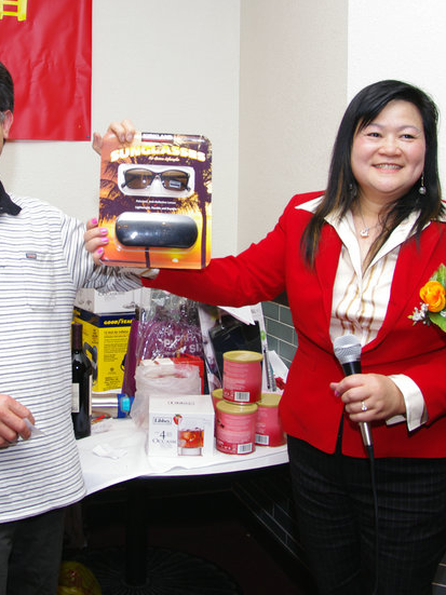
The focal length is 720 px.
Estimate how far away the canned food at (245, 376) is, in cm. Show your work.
Edge pixels: (242, 350), (242, 403)
Actual span ≈ 13.8 cm
Span in pixels = 403 - 350 = 53 px
Distance = focal length × actual span / span in pixels = 720 × 13.8 / 53 = 187.5 cm
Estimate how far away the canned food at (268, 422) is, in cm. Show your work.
Edge pixels: (271, 391), (269, 446)
Actual span ≈ 14.8 cm
Span in pixels = √((271 - 269)² + (446 - 391)²) = 55 px
Distance = focal length × actual span / span in pixels = 720 × 14.8 / 55 = 193.7 cm
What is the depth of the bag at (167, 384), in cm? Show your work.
Edge pixels: (135, 392), (202, 392)
Actual span ≈ 19.4 cm
Span in pixels = 202 - 135 = 67 px
Distance = focal length × actual span / span in pixels = 720 × 19.4 / 67 = 208.5 cm
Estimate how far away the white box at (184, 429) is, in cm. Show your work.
Edge pixels: (147, 426), (214, 426)
Actual span ≈ 17.6 cm
Span in pixels = 214 - 147 = 67 px
Distance = focal length × actual span / span in pixels = 720 × 17.6 / 67 = 189.1 cm
